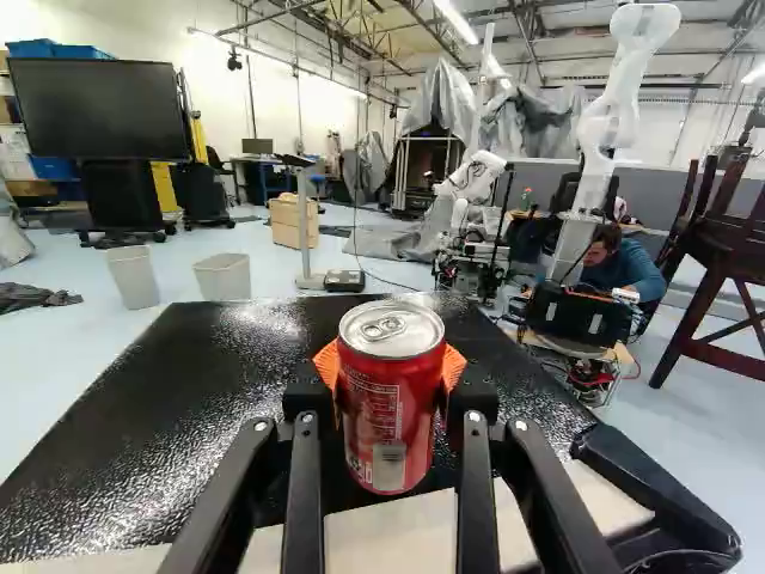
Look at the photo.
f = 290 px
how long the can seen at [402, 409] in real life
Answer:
Around 11.9cm, longest side.
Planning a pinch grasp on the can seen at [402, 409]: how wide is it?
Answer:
The can seen at [402, 409]: about 4.9cm.
